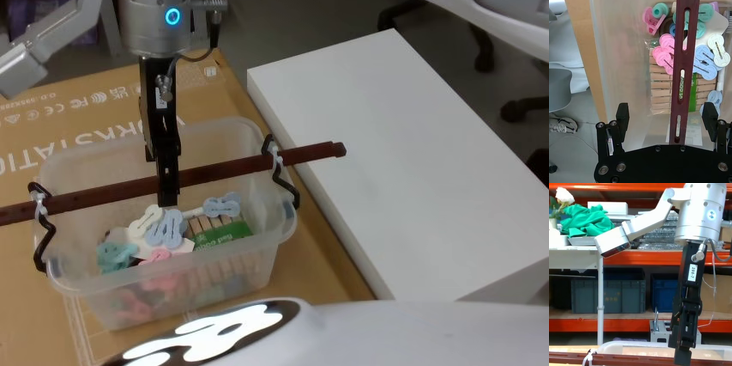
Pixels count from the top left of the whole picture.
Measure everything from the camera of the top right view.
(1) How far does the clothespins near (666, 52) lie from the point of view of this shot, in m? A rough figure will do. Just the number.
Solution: 0.26
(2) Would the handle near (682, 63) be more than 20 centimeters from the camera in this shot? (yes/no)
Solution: no
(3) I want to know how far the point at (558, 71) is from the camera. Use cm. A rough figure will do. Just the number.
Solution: 47
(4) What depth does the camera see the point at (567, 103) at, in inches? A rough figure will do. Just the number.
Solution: 18
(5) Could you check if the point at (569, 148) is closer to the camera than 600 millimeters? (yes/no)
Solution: no
